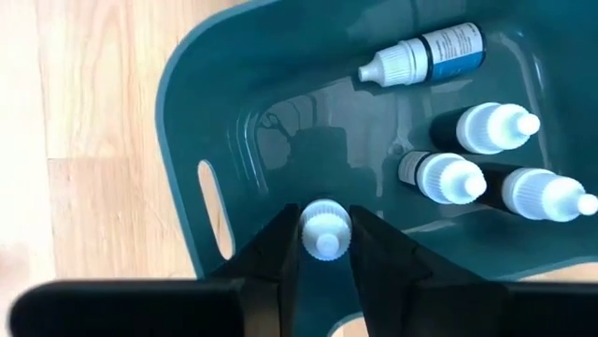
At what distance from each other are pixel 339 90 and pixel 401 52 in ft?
0.096

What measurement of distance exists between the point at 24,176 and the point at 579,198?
226 millimetres

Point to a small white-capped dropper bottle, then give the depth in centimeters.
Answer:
[325, 227], 9.3 centimeters

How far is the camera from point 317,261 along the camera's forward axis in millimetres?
126

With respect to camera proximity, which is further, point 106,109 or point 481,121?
point 106,109

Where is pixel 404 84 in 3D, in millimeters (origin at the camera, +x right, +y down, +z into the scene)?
(45, -34, 127)

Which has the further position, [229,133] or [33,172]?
[33,172]

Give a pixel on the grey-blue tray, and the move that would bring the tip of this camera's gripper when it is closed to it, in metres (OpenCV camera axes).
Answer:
[192, 111], offset (-0.043, -0.036, -0.015)

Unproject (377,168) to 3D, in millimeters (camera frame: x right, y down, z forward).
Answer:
(36, 0, 137)

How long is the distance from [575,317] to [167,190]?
0.145 meters

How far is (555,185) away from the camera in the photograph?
3.71 inches

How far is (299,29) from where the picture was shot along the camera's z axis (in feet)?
0.310

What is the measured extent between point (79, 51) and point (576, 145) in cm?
22.0

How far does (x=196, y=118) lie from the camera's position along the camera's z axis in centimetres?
9.7

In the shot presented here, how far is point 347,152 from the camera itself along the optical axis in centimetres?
13.7

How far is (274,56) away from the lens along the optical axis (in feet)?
0.353

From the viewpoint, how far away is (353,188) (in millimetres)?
138

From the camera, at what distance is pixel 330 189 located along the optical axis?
139 millimetres

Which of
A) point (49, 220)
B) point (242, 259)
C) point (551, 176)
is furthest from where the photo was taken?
point (49, 220)
